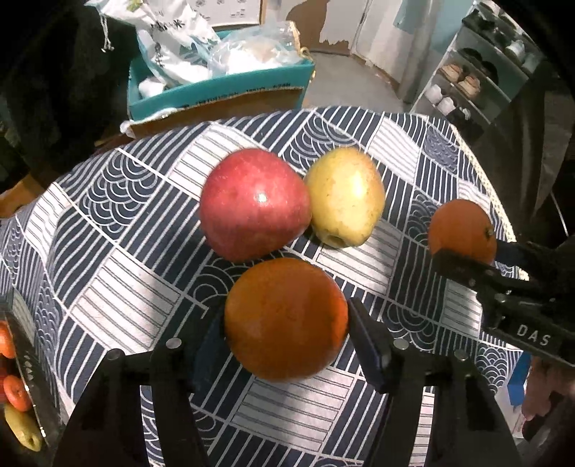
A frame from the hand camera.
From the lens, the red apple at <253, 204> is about 11.1 centimetres away.
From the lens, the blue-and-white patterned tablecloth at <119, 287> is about 13.1 centimetres away.
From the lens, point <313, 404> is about 13.1 centimetres away.
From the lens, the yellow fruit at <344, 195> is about 13.6 centimetres away.
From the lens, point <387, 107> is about 95.5 centimetres away.
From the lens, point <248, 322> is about 8.7 centimetres away.
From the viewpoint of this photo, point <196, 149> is 17.5 centimetres away.
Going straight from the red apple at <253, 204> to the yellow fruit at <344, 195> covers 6.1 centimetres.
